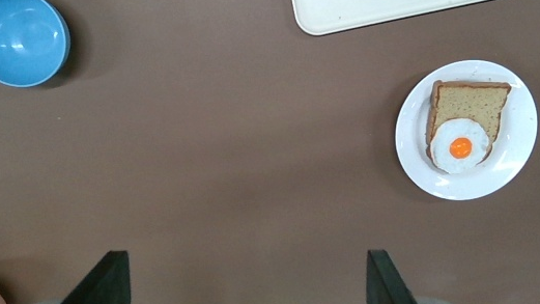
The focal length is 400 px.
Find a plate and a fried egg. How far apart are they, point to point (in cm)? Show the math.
Plate: at (512, 148), depth ≈ 62.5 cm
Fried egg: at (459, 144), depth ≈ 61.6 cm
Difference across the image ≈ 8.9 cm
Depth difference = 62.5 - 61.6 = 0.9 cm
Total distance = √(difference across the image² + depth difference²) = √(8.9² + 0.9²) = 8.9 cm
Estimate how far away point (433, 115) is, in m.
0.608
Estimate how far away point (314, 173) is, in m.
0.651
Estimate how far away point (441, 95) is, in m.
0.593
